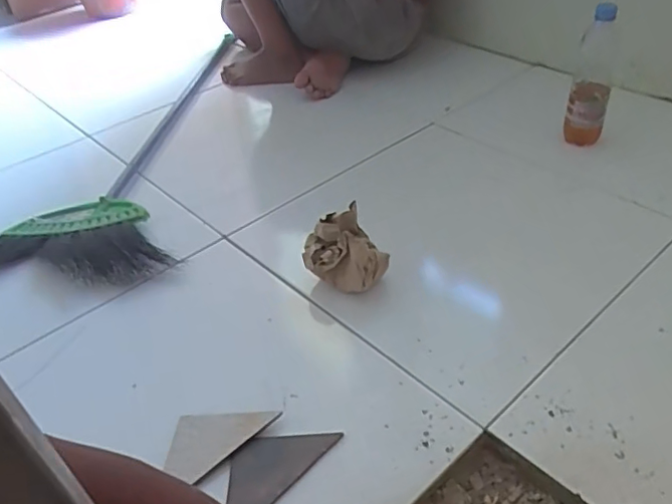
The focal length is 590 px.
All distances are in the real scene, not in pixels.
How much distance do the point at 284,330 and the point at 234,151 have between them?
2.799ft

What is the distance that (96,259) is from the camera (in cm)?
86.5

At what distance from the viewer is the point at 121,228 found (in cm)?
93.8

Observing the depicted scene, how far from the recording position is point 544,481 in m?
0.626

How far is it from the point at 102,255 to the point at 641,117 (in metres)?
1.050

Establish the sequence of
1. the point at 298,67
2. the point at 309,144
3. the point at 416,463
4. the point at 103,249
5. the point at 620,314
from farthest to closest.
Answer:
the point at 309,144, the point at 298,67, the point at 103,249, the point at 620,314, the point at 416,463

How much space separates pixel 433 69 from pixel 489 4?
0.615 ft

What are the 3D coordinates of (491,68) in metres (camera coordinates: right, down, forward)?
(0.352, -0.415, 1.333)

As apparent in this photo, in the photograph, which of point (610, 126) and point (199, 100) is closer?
point (610, 126)

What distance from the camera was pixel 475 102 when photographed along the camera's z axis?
1251 mm

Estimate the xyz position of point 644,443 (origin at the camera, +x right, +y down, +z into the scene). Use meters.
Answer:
(0.322, 0.200, 0.612)

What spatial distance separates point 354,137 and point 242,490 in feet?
3.317

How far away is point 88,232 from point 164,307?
0.225 m

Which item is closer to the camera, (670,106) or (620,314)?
(620,314)

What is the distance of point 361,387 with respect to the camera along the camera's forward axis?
27.18 inches

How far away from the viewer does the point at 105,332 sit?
794 millimetres

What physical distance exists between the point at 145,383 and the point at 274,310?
18.6 cm

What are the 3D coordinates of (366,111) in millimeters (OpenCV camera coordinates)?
(69, -323, 1362)

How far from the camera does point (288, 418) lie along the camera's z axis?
66.2 centimetres

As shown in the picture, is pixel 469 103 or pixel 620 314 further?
pixel 469 103

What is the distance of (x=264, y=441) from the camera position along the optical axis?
2.094 ft

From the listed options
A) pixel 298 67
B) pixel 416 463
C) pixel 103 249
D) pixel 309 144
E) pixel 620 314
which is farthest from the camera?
pixel 309 144

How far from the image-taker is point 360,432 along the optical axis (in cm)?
64.4
